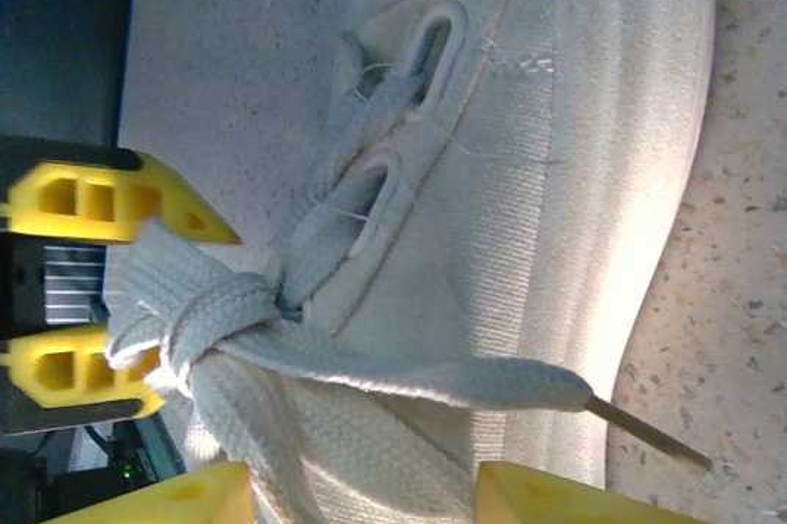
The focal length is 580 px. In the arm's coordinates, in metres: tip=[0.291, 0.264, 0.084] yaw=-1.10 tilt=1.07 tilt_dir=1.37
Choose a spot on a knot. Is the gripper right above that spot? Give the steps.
Knot: pixel (213, 316)
Spot straight below the gripper: (460, 472)
Gap right in the picture ≈ -0.028 m
Gap up in the picture ≈ 0.030 m
Picture right, in the arm's axes = (cos(yaw), sin(yaw)) = (cos(-1.10), sin(-1.10)) = (0.454, -0.891)
Picture up, in the arm's axes = (-sin(yaw), cos(yaw)) = (0.891, 0.454)
Move = gap right · picture right + gap up · picture up = -0.028 · (0.454, -0.891) + 0.030 · (0.891, 0.454) = (0.014, 0.039) m
Target = tip + move = (0.291, 0.264) + (0.014, 0.039) = (0.305, 0.303) m
Length of the move = √(0.014² + 0.039²) = 0.041 m
Lined up (within 0.02 m)? 0.041 ≥ 0.02, so no
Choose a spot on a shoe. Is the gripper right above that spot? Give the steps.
Shoe: pixel (573, 140)
Spot straight below the gripper: (460, 472)
Gap right in the picture ≈ 0.019 m
Gap up in the picture ≈ 0.060 m
Picture right, in the arm's axes = (cos(yaw), sin(yaw)) = (cos(-1.10), sin(-1.10)) = (0.454, -0.891)
Picture up, in the arm's axes = (-sin(yaw), cos(yaw)) = (0.891, 0.454)
Move = gap right · picture right + gap up · picture up = 0.019 · (0.454, -0.891) + 0.060 · (0.891, 0.454) = (0.062, 0.010) m
Target = tip + move = (0.291, 0.264) + (0.062, 0.010) = (0.353, 0.274) m
Length of the move = √(0.062² + 0.010²) = 0.063 m
Lined up (within 0.02 m)? 0.063 ≥ 0.02, so no
